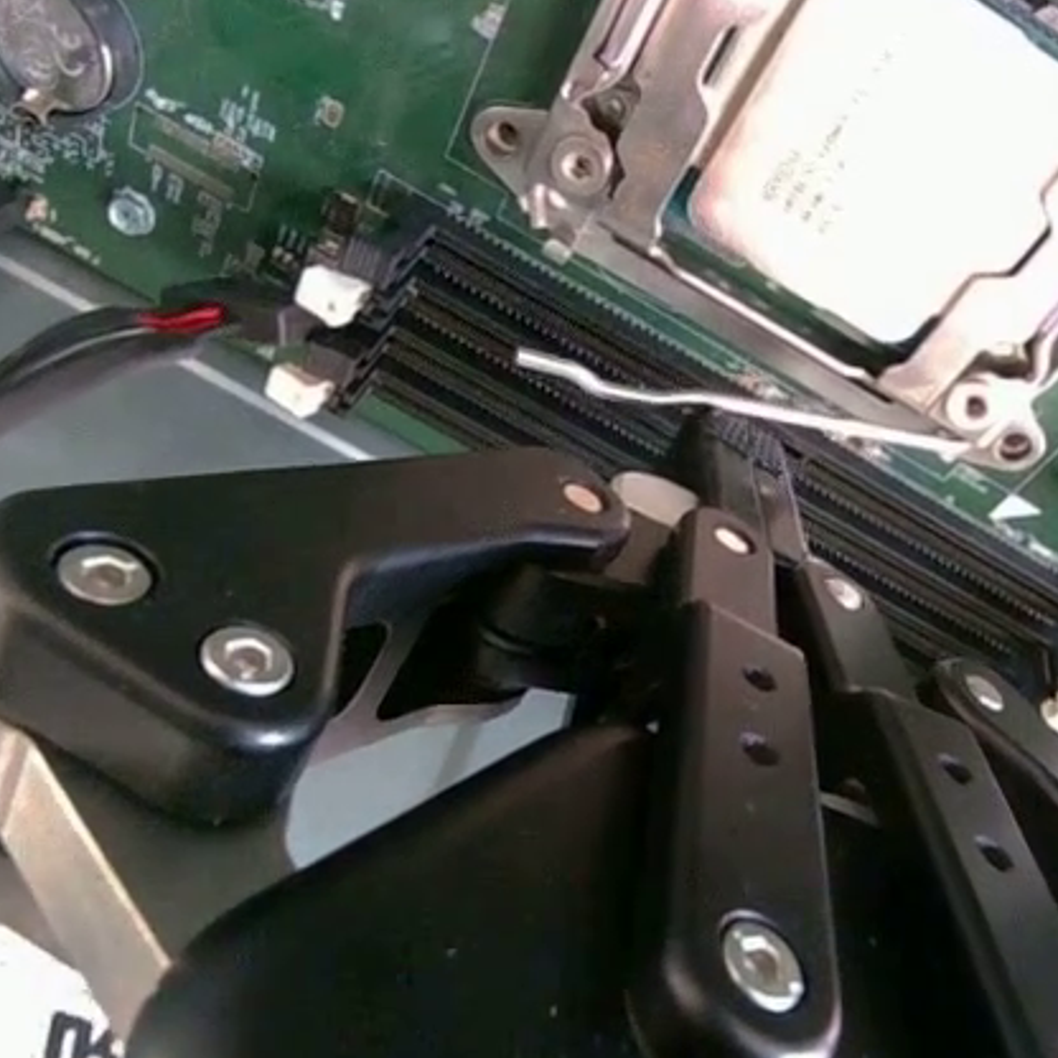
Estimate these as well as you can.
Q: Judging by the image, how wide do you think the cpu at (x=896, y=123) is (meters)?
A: About 0.043 m.
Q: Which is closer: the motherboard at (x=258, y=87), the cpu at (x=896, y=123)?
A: The cpu.
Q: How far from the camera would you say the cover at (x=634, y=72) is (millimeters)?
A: About 134 mm.
